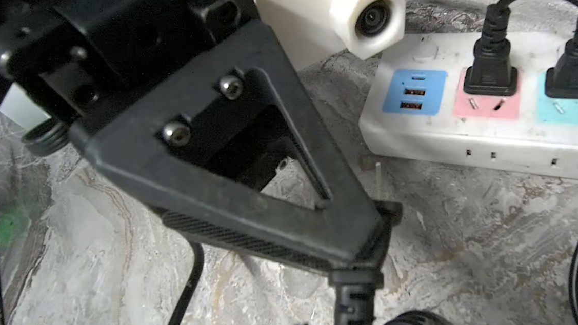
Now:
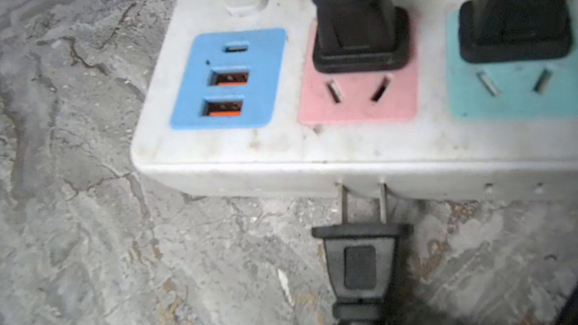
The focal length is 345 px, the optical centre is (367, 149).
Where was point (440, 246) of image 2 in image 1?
[516, 209]
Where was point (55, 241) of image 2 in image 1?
[283, 182]
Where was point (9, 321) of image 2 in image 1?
hidden
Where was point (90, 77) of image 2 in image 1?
hidden
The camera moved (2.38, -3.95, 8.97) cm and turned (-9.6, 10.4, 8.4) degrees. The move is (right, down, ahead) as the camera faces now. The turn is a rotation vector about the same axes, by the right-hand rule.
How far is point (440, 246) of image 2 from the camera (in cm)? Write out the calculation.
Same point in image 1: (516, 209)
Lens distortion: small, but non-square pixels can throw off triangulation
Depth by eye ≈ 10.7 cm
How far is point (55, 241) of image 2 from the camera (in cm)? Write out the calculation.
Same point in image 1: (283, 182)
Lens distortion: small
With the camera's turn undone = (283, 182) rotated by (9.6, -10.4, -8.4) degrees = (215, 142)
Parallax in x = 215 − 55 = 160 px
Pixels from centre = 215 − 367 = -152 px
Depth = (focal length × move right − pixels from centre × move ahead) ÷ parallax = (345 × 2.38 − (-152) × 8.97) ÷ 160 = (821.1 − (-1363.44)) ÷ 160 = 2184.54 ÷ 160 = 13.7 cm
